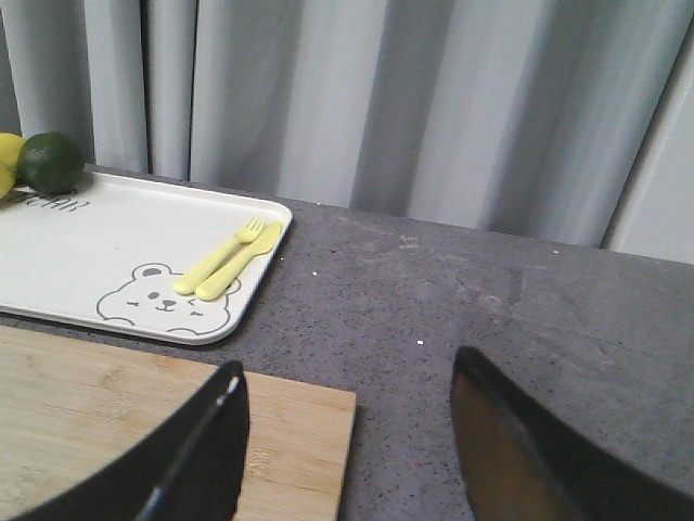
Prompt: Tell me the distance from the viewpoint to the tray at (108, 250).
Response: about 21.4 in

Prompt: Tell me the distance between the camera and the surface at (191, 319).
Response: about 18.2 in

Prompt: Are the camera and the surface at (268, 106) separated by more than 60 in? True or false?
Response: false

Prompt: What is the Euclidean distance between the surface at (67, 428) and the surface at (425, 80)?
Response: about 20.5 in

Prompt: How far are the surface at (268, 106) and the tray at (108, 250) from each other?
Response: about 11.3 in

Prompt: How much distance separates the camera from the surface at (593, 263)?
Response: about 25.2 in

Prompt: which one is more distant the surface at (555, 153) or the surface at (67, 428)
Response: the surface at (555, 153)

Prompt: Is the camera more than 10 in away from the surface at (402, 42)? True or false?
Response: true

